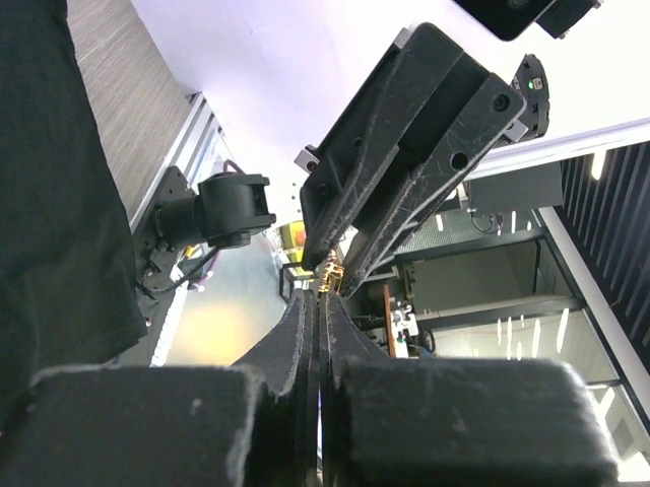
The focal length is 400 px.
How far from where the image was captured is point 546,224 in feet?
13.664

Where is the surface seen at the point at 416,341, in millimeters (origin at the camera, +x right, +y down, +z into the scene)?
(795, 839, 3487)

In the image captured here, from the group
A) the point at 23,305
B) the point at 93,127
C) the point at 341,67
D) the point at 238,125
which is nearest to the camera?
the point at 23,305

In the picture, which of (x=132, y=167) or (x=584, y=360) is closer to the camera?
(x=132, y=167)

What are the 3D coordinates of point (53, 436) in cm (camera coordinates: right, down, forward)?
(-2.1, 1.5, 3.0)

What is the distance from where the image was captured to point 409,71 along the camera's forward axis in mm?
176

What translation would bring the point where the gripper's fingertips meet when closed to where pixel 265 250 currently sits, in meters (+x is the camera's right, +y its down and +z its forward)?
(-0.128, -0.009, 0.719)

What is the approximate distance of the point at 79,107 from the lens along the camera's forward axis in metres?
0.421

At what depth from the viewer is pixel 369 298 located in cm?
440.1

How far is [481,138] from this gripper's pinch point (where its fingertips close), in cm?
10.4

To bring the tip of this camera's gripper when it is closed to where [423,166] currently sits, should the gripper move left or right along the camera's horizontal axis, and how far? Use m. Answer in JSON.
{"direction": "right", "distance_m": 0.045}

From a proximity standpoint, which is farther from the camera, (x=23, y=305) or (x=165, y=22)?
(x=165, y=22)

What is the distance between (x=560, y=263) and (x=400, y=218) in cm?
453.5

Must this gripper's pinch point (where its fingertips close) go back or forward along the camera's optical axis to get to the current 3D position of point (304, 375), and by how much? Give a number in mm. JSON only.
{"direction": "back", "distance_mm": 78}

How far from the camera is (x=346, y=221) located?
0.157 m

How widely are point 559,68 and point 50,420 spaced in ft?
2.652

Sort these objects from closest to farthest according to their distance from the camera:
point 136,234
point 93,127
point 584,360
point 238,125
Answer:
point 93,127 → point 136,234 → point 238,125 → point 584,360

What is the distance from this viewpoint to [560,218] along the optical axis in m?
4.177

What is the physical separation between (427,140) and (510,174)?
80.4 centimetres

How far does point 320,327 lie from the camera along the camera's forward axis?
0.335 ft

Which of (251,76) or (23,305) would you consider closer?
(23,305)

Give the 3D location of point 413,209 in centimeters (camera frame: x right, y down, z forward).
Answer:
(3.7, -1.5, 16.7)

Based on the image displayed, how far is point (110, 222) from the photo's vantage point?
0.423m

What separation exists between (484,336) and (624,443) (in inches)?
57.96

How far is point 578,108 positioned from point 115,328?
2.678ft

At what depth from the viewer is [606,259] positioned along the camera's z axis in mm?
3674

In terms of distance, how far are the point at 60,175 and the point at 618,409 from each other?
182.39 inches
